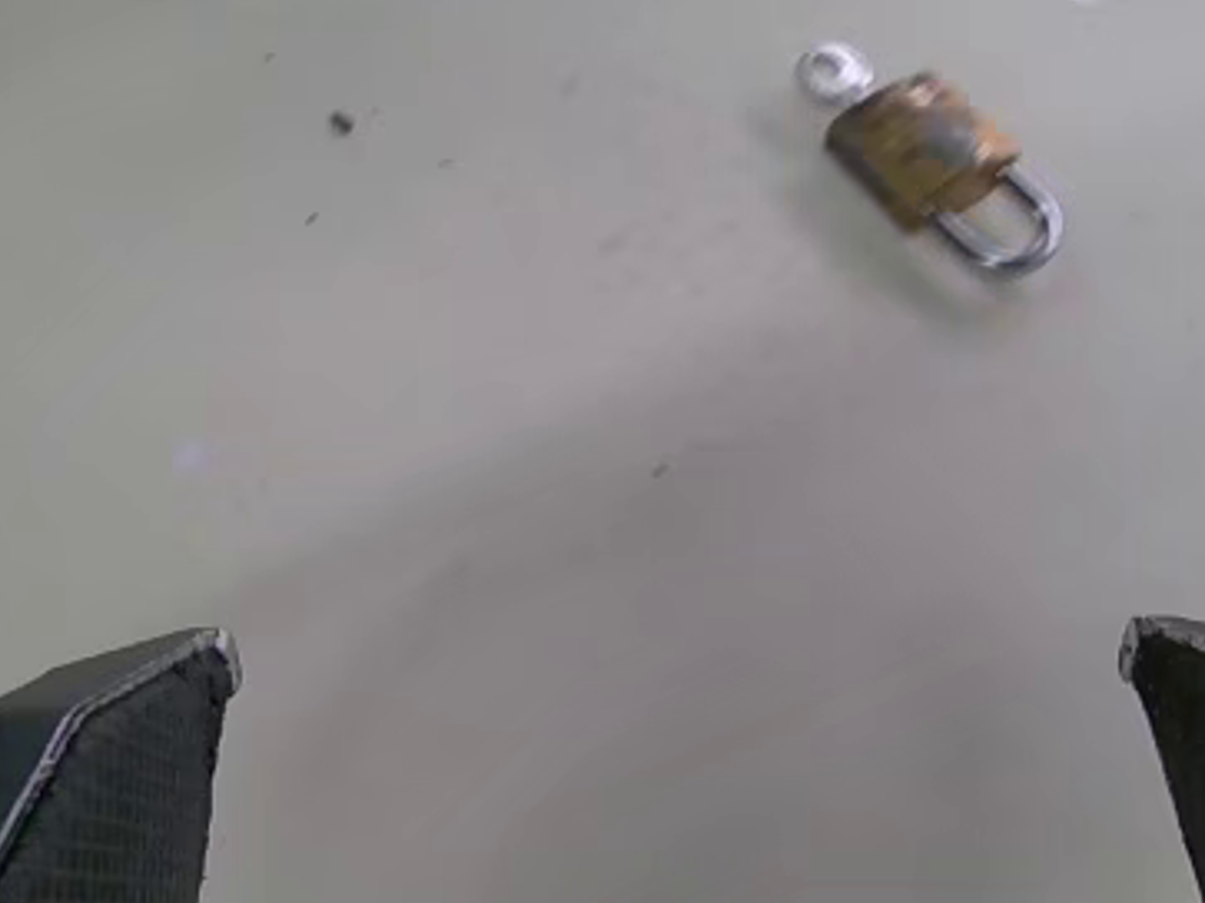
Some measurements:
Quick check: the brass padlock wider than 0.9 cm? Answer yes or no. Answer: yes
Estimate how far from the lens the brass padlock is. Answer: ~19.9 cm
